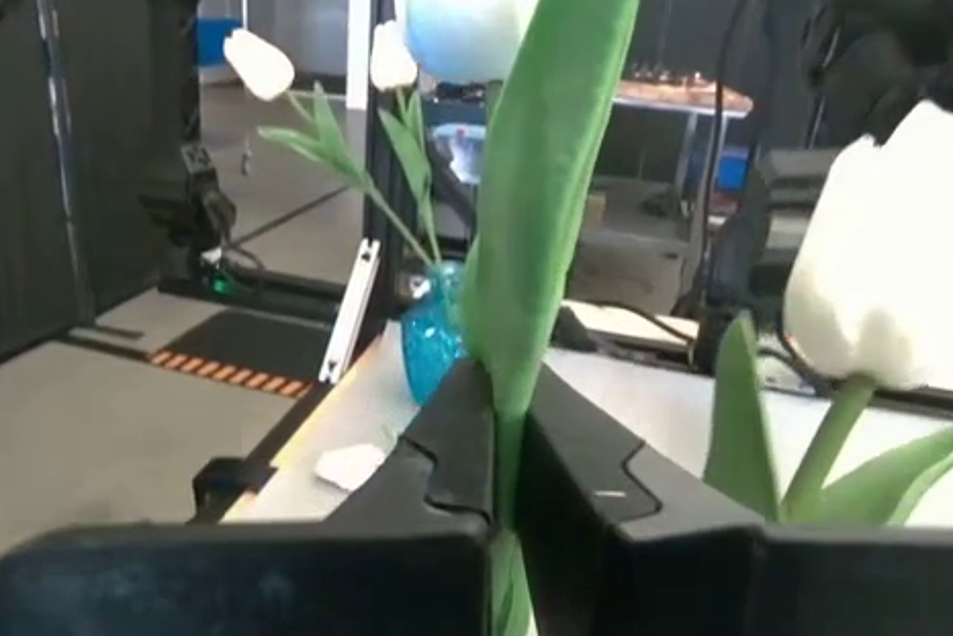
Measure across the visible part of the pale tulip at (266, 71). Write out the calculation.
True span ≈ 4.9 cm
Edge pixels: (230, 35), (286, 91)
Apparent span = √((286 - 230)² + (91 - 35)²) = 79 px
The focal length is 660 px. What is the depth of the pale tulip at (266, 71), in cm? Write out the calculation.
Depth = focal length × true span / apparent span = 660 × 4.9 / 79 = 40.9 cm
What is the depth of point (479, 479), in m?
0.07
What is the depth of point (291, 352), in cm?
231.3
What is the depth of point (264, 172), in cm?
373.7
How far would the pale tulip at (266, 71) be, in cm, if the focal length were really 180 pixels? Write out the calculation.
Depth = focal length × true span / apparent span = 180 × 4.9 / 79 = 11.2 cm
